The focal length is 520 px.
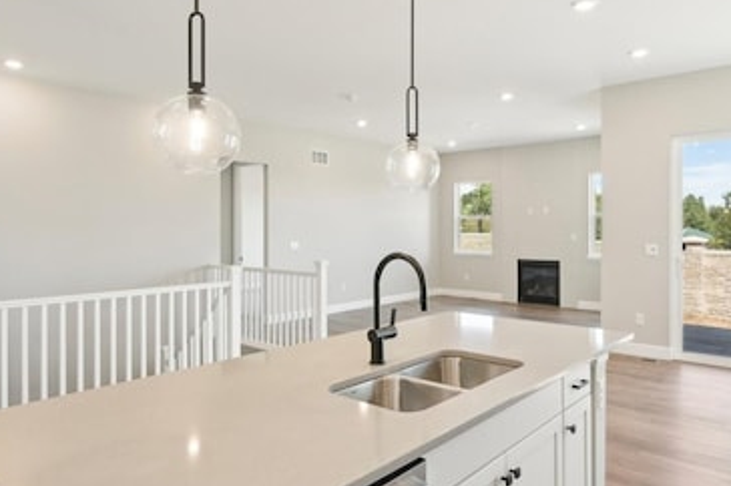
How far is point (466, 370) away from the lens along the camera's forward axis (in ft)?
6.72

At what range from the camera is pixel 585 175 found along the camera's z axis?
26.6 ft

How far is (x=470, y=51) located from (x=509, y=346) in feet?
9.63

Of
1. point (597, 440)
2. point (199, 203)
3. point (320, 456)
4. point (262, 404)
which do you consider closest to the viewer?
point (320, 456)

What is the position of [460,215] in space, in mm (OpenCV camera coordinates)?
(1860, -542, 9920)

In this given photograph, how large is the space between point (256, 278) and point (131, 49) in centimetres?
328

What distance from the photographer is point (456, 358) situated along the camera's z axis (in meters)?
2.06

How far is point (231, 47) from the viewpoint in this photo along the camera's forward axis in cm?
421

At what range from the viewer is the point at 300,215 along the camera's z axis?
7684 millimetres

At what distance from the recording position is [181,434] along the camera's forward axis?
129 cm

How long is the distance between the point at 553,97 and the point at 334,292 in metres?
4.28

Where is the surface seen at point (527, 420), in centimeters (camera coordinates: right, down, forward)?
(52, 56, 164)

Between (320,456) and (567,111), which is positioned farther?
(567,111)

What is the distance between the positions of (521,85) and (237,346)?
3767 millimetres

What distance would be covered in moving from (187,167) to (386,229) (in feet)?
23.9

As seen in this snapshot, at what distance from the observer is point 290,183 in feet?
24.7

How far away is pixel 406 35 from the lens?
12.7 ft

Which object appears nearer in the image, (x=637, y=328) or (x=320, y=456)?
(x=320, y=456)

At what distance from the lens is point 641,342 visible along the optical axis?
5.15 metres

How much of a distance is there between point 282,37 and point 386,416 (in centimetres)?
336

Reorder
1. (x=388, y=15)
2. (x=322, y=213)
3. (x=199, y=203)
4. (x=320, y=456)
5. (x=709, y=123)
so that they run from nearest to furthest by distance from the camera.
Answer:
(x=320, y=456) → (x=388, y=15) → (x=709, y=123) → (x=199, y=203) → (x=322, y=213)

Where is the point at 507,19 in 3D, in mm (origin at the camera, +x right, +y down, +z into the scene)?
(1001, -1575, 3553)

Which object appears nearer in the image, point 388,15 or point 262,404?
point 262,404
